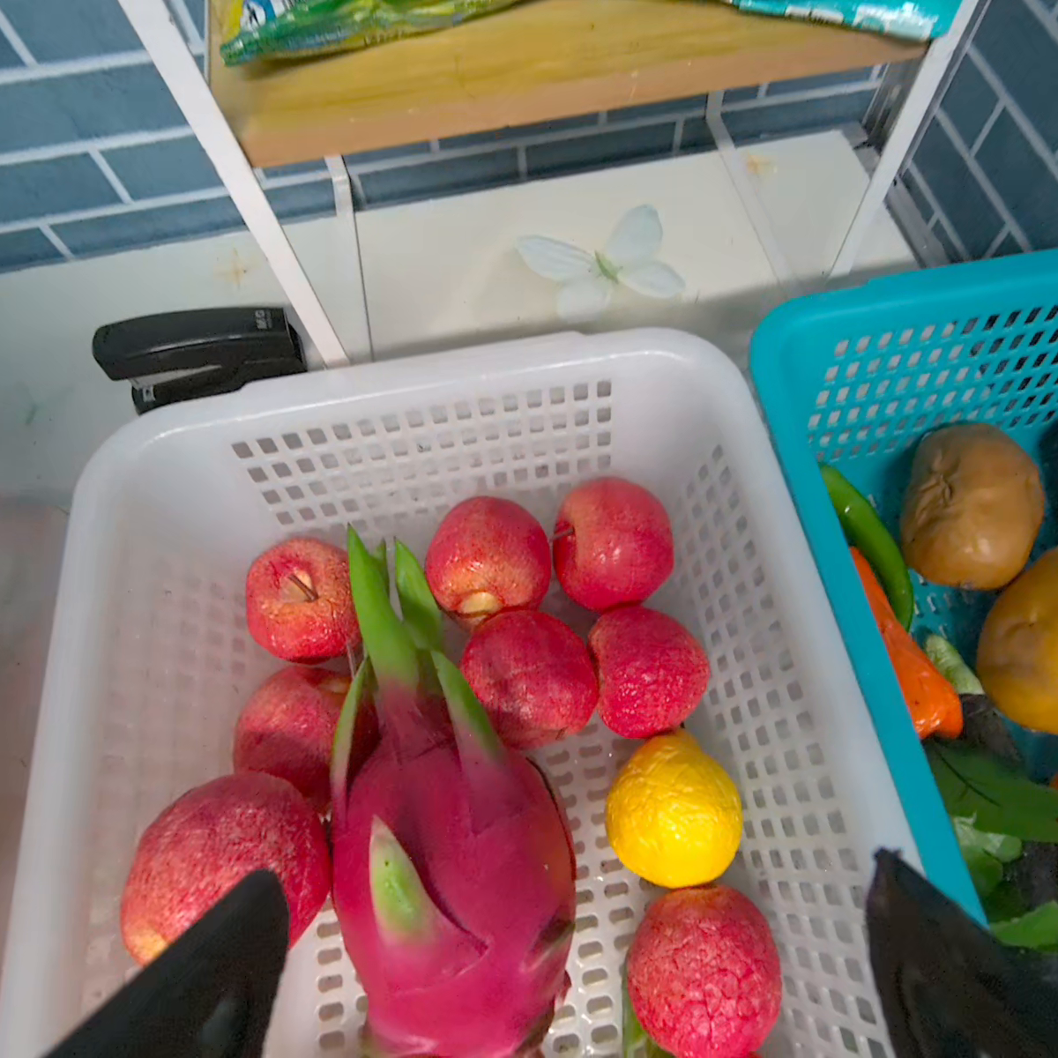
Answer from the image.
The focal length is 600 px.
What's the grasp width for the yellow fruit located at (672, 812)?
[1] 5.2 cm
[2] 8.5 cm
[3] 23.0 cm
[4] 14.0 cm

1

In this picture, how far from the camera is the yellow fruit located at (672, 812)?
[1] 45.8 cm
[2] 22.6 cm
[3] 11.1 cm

2

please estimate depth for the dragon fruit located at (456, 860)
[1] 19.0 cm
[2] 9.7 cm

1

